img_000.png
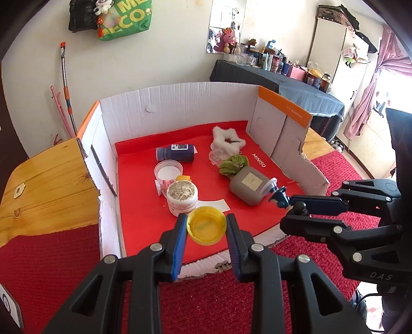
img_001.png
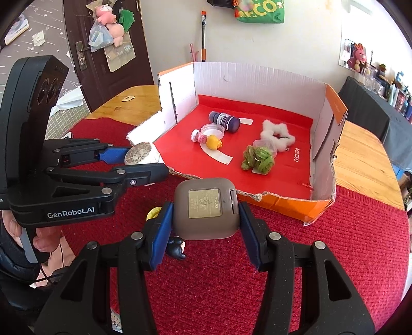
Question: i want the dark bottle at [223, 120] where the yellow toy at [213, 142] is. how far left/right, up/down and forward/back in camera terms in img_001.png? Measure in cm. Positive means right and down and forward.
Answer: -2.0, 4.3, -3.2

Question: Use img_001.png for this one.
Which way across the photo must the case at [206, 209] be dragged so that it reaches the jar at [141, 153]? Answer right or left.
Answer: left

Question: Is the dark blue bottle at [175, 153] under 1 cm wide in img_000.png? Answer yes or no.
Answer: No.

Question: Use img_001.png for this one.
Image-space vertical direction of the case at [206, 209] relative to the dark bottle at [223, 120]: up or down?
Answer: down

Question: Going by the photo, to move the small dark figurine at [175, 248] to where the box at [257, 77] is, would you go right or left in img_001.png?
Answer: right

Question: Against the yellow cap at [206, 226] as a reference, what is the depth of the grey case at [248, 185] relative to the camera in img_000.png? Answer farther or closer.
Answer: farther

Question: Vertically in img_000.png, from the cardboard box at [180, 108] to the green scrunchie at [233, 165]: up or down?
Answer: down

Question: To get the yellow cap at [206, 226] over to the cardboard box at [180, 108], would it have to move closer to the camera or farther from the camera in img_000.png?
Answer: farther

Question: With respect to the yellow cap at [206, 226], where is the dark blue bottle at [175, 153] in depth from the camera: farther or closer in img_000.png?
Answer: farther

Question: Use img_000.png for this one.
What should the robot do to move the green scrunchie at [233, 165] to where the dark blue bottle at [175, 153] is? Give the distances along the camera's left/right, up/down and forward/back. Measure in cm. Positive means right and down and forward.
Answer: -8.3, -2.0, 1.2

